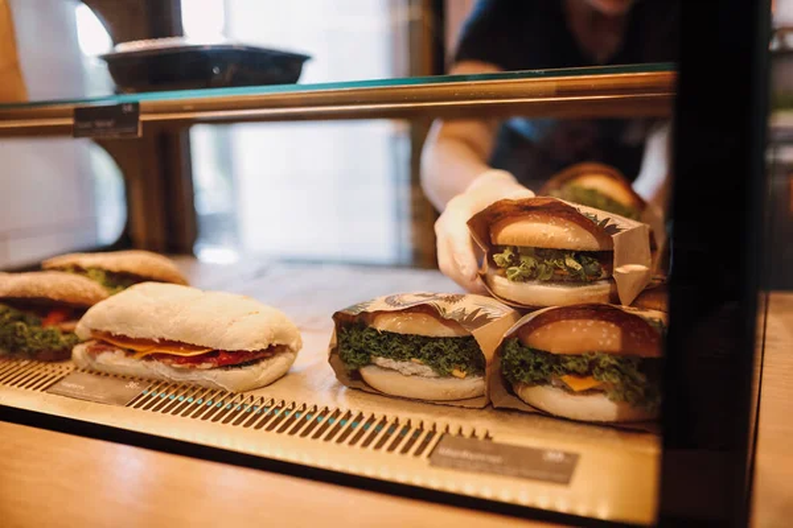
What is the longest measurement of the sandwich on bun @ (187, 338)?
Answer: 17 centimeters
